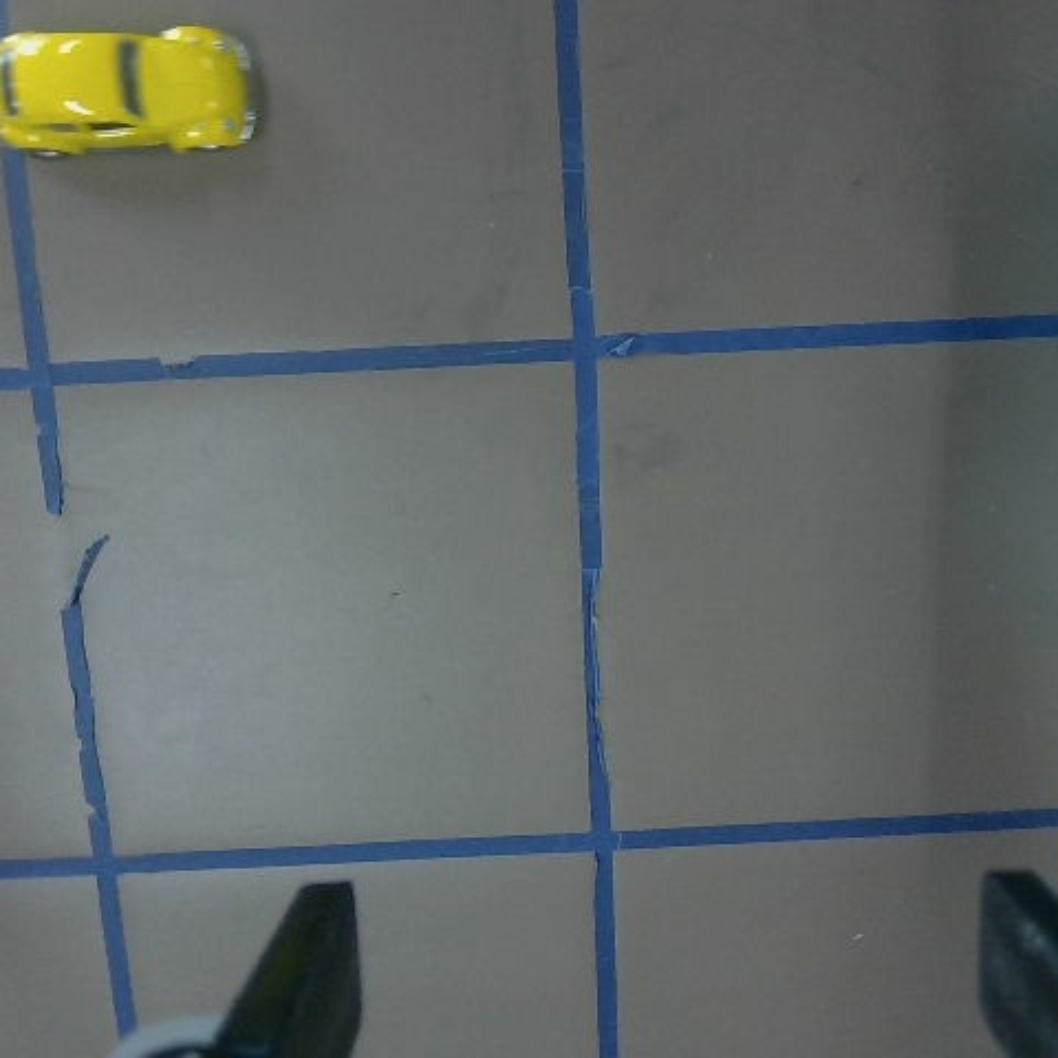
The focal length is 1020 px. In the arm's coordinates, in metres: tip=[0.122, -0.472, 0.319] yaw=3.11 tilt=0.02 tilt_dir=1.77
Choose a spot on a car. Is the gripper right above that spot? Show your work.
Car: pixel (56, 93)
Where the gripper would land: (610, 572)
Error right in the image ≈ -0.224 m
Error up in the image ≈ 0.207 m
Image right, in the arm's axes = (cos(yaw), sin(yaw)) = (cos(3.11), sin(3.11)) = (-1.000, 0.032)
Image up, in the arm's axes = (-sin(yaw), cos(yaw)) = (-0.032, -1.000)
Move = error right · image right + error up · image up = -0.224 · (-1.000, 0.032) + 0.207 · (-0.032, -1.000) = (0.217, -0.214) m
Goal = tip + move = (0.122, -0.472) + (0.217, -0.214) = (0.339, -0.686) m
Distance to move = √(0.217² + (-0.214)²) = 0.305 m
Lined up (within 0.02 m)? 0.305 ≥ 0.02, so no
